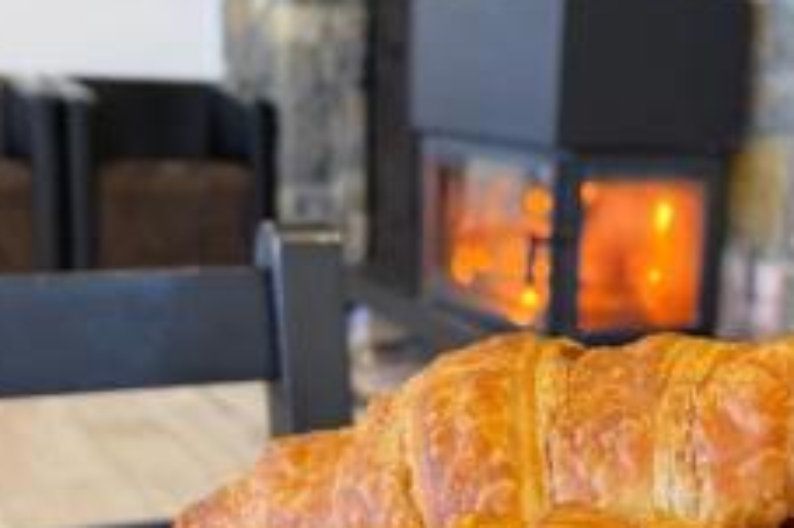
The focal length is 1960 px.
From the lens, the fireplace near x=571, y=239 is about 4.40 metres away.
